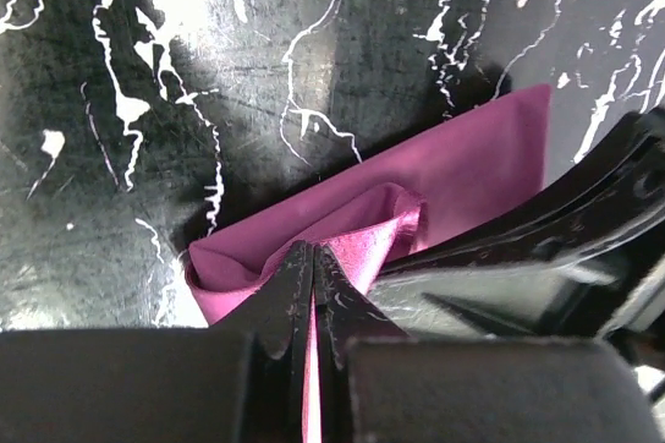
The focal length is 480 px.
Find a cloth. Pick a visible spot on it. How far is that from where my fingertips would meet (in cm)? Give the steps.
Where the fingertips would meet: at (315, 253), depth ~ 14.9 cm
Cloth: at (468, 169), depth ~ 18.1 cm
Ahead = object depth - fingertip depth = 18.1 - 14.9 = 3.2 cm
Right of the fingertips ~ 5.8 cm
Down from the fingertips ~ -2.8 cm
Distance = sqrt(ahead**2 + right**2 + down**2) = sqrt(3.2**2 + 5.8**2 + (-2.8)**2) = 7.2 cm
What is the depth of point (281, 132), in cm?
15.0
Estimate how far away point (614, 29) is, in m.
0.196
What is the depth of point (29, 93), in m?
0.113
